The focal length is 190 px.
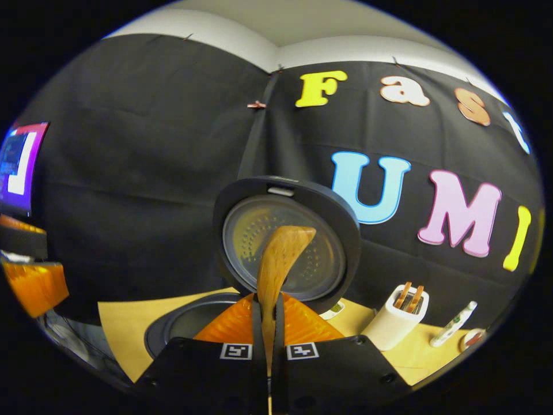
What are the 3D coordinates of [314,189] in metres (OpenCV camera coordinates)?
(0.042, -0.023, 0.198)

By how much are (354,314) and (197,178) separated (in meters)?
0.99

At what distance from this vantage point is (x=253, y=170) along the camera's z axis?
3.243 ft

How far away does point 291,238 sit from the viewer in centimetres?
12.3

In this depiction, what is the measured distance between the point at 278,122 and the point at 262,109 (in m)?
0.20

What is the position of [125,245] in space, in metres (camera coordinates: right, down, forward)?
(-0.811, 0.228, 0.726)

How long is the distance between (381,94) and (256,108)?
2.460 feet

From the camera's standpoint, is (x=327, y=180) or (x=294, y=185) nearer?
(x=294, y=185)

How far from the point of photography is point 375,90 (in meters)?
0.64

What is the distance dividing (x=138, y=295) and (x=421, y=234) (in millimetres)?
1514

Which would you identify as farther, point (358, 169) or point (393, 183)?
point (358, 169)

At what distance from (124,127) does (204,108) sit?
449 mm

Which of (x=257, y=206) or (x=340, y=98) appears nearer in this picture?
(x=257, y=206)

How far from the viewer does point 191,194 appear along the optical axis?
0.90 metres

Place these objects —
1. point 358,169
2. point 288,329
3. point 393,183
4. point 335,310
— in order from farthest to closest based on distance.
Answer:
point 358,169 > point 393,183 > point 335,310 > point 288,329

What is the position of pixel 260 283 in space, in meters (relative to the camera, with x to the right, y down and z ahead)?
(-0.011, 0.062, 0.120)

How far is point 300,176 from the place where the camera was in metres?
0.86

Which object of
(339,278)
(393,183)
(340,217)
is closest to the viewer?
(340,217)

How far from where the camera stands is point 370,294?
61.5 cm

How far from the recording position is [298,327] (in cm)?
8.5

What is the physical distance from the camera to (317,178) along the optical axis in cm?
81.0

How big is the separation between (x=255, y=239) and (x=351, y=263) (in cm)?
14.6

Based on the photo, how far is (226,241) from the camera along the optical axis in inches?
11.28
